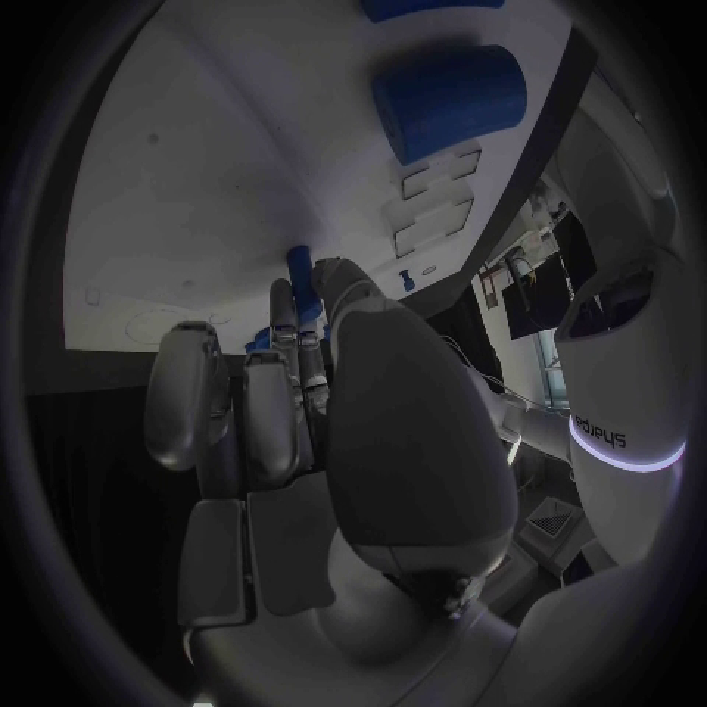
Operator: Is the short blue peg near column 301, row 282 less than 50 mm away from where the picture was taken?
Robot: No
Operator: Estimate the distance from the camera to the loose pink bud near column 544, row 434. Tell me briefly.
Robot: There isn't a loose pink bud in this view.
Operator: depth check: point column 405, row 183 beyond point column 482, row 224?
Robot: No
